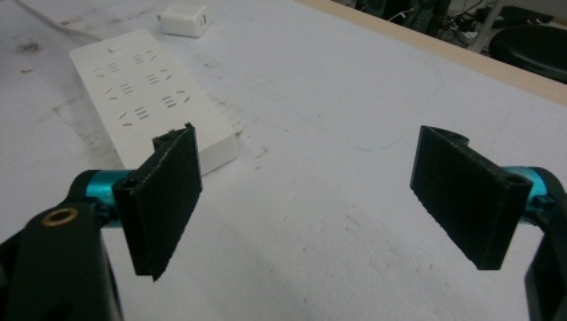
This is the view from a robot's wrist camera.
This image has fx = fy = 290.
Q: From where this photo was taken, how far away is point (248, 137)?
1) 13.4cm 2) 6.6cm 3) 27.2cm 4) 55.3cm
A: 3
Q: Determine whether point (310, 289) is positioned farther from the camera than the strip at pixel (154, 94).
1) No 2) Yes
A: 1
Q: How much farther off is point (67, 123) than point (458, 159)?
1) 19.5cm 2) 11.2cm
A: 1
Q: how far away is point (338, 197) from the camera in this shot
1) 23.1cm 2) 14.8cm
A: 1
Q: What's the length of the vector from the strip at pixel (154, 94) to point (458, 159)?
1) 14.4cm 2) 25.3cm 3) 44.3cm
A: 2
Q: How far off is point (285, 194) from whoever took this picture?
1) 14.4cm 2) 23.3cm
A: 2
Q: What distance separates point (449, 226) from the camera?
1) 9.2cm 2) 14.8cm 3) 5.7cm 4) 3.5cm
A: 1
